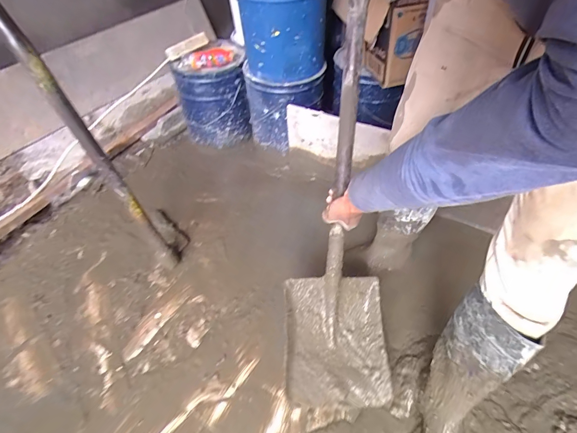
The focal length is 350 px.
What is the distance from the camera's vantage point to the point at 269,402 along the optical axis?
869mm

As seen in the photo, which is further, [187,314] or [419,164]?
[187,314]

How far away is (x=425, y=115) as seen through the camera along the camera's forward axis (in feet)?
2.074

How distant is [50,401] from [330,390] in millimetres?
714

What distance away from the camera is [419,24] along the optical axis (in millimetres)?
1034

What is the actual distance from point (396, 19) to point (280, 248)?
79.9 centimetres

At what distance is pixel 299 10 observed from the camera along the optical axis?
1.050 metres

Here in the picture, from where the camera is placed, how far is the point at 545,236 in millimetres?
484

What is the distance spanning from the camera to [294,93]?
1.227 meters

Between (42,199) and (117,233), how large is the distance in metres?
0.385

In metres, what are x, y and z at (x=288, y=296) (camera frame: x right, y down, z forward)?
(-0.001, 0.196, 0.861)

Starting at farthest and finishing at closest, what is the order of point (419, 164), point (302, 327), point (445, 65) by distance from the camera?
1. point (302, 327)
2. point (445, 65)
3. point (419, 164)

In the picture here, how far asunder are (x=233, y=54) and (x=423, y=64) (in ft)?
2.986

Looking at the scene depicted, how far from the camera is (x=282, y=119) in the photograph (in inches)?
50.84

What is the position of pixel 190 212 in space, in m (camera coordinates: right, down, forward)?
(-0.377, -0.016, 1.344)

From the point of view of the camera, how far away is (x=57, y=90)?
77.5 centimetres

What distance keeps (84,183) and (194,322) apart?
0.820 meters

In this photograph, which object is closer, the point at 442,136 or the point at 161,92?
the point at 442,136

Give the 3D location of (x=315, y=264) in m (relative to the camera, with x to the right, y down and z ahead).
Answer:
(0.091, 0.163, 1.182)

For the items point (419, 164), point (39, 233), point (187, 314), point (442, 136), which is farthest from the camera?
point (39, 233)

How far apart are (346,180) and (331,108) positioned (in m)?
0.762

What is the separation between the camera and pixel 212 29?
2.406 metres

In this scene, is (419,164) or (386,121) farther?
(386,121)
